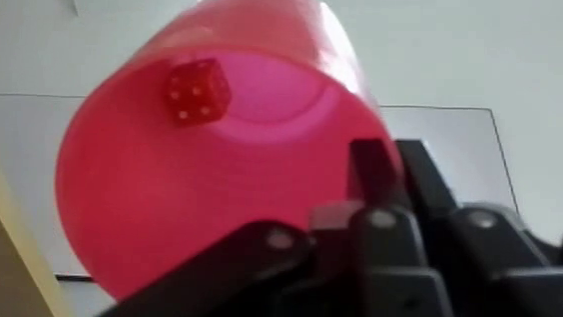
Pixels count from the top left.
Input: Does the camera see the point at (347, 28) at a greater distance than the pink cup at (205, 193)? Reply YES or NO.
Output: YES
Input: camera to the point at (102, 15) distance pls
Answer in a sentence.
Output: The scene depth at the point at (102, 15) is 140.0 cm.
Input: What is the depth value of the point at (36, 301)? Answer in a sentence.
Output: The point at (36, 301) is at a depth of 73.6 cm.
Input: Distance, the point at (102, 15) to the pink cup at (205, 193)? Answer in a sentence.
Output: Measured in 3D, the distance from the point at (102, 15) to the pink cup at (205, 193) is 126.4 cm.
